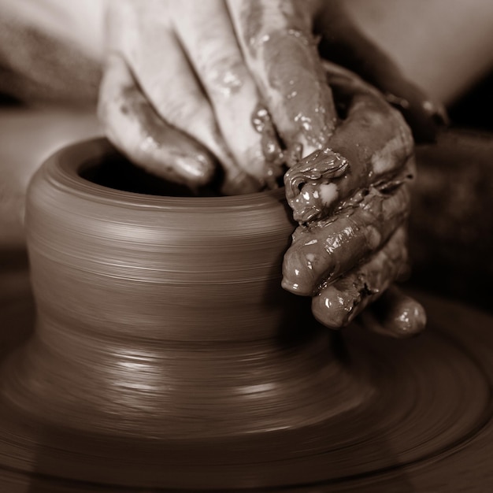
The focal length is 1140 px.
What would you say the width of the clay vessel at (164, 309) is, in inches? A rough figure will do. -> 6 inches.
